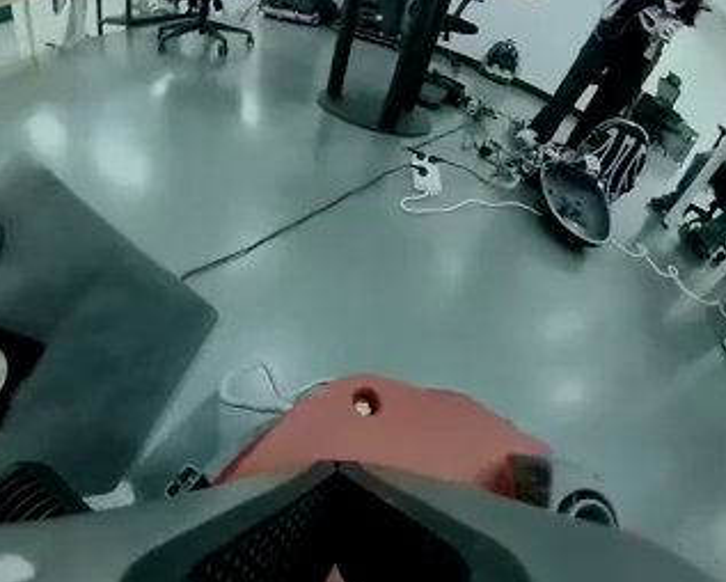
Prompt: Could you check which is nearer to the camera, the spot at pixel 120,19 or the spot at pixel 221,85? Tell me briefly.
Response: That's the spot at pixel 221,85.

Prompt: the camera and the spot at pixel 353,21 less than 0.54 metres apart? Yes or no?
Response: no

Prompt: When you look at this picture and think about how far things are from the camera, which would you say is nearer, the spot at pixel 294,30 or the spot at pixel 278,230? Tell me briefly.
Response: The nearer one is the spot at pixel 278,230.

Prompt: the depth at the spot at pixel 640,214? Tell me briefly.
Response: The camera is 1.68 metres from the spot at pixel 640,214.

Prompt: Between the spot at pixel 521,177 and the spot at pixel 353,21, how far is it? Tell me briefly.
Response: Close to 1.00 metres.

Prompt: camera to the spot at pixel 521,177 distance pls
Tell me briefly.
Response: Estimated at 1.40 metres.

